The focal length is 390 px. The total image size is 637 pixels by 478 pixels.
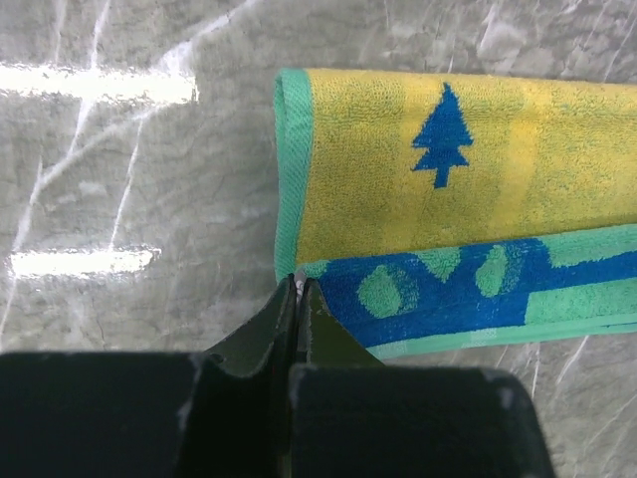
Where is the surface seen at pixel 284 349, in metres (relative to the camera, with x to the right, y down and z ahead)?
(-0.007, 0.023, 0.083)

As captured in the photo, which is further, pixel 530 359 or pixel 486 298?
pixel 530 359

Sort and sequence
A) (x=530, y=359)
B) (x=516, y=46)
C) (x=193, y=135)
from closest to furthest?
1. (x=193, y=135)
2. (x=516, y=46)
3. (x=530, y=359)

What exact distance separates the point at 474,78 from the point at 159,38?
0.122m

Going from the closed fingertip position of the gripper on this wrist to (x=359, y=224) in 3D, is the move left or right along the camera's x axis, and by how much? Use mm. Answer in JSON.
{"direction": "right", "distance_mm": 24}

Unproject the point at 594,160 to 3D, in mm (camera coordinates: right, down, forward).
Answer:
(129, -38, 179)

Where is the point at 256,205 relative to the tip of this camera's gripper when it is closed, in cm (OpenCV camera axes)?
(-1.9, -3.3, 1.3)

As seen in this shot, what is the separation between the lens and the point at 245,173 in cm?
15.8

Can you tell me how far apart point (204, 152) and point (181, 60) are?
3.4 cm

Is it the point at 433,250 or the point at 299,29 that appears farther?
the point at 433,250

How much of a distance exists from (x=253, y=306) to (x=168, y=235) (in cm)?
4.7

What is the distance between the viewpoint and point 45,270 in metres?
0.148

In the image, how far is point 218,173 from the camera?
0.156 meters

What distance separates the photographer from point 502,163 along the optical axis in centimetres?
16.8

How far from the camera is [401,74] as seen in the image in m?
0.150

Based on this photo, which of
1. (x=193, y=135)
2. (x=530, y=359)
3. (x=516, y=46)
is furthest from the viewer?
(x=530, y=359)

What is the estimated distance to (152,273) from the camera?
0.159m

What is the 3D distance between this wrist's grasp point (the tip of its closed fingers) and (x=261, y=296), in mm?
31

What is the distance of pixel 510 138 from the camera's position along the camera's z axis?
164 millimetres

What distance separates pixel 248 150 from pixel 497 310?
0.141m

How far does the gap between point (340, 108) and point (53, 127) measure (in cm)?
10.4

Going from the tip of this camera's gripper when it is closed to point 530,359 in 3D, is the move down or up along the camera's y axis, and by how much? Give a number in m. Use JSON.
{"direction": "down", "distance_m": 0.050}

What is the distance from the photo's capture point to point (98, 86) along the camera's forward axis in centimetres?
13.9

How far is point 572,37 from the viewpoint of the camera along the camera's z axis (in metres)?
0.181

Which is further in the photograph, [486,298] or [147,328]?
[486,298]

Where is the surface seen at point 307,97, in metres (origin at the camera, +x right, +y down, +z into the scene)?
(-0.004, -0.052, 0.139)

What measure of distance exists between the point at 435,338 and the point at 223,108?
142 millimetres
